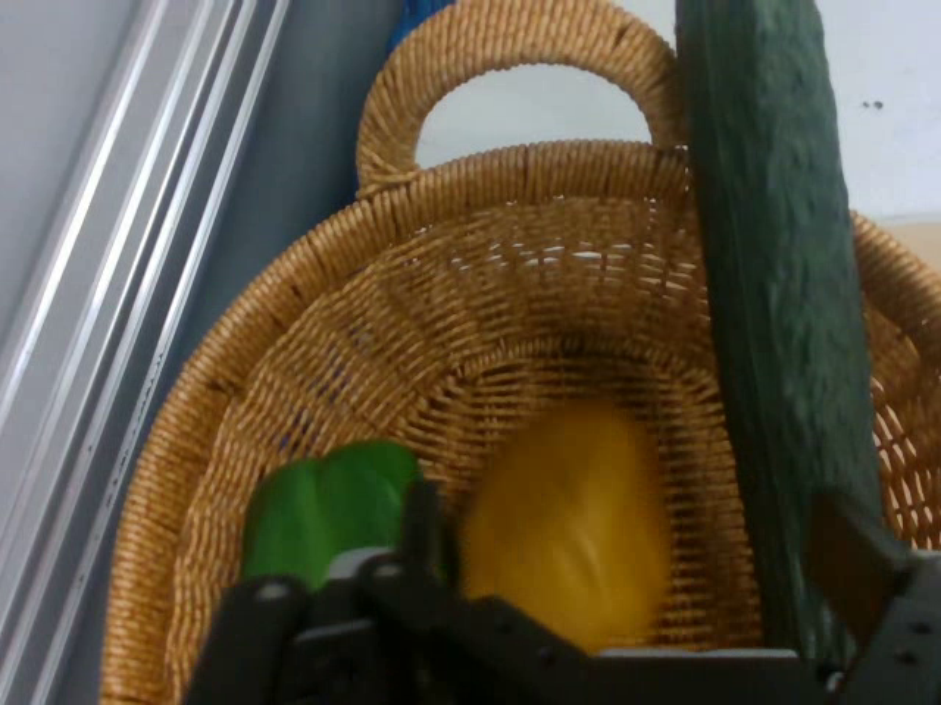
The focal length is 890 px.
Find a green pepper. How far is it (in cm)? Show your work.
Pixel: (315, 510)
Endpoints: (242, 560), (416, 461)
Size in the image = √((416 - 242)² + (560 - 461)²) = 200 px
Physical size ≈ 6.0 cm
Distance = focal length · physical size / size in the image = 890 · 6.0 / 200 = 26.7 cm
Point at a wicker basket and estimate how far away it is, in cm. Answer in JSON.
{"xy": [491, 287], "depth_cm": 31.9}
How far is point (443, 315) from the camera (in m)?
0.321
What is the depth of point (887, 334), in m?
0.257
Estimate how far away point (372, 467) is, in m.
0.269
